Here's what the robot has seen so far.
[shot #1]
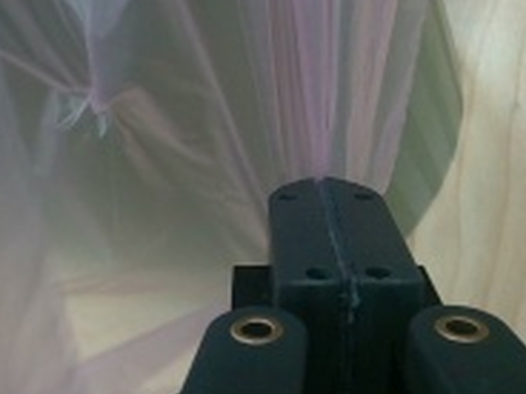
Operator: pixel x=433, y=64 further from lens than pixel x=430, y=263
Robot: Yes
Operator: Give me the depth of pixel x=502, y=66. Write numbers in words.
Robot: Twenty-three centimetres
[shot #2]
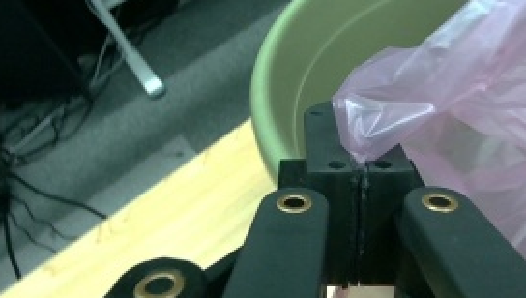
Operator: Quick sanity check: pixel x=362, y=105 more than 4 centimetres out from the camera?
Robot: Yes
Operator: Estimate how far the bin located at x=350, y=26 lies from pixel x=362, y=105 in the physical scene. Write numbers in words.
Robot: Fourteen centimetres
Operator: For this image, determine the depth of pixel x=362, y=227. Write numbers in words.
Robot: Nine centimetres
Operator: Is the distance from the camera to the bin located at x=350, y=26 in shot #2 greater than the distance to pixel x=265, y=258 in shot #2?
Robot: Yes
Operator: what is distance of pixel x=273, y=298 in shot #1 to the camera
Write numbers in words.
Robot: Nine centimetres
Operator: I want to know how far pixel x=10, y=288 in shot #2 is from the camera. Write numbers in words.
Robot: Forty centimetres
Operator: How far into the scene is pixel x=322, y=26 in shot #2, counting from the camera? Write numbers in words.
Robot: Twenty-one centimetres
